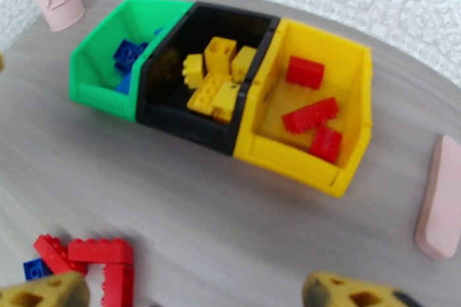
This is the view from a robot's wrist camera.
which is farther from the gripper fingertips, the green bin at pixel (136, 19) or the yellow lego at pixel (221, 49)?
green bin
In this photo, is the gripper on the left or the right side of the yellow bin at pixel (264, 144)?
left
How must the yellow lego at pixel (221, 49) translate in the camera frame (left/right, up/down, forward/back) to arrive where the black bin at pixel (164, 95) is? Give it in centimetres. Positive means right and up and forward.
-7.2, -6.1, 0.0
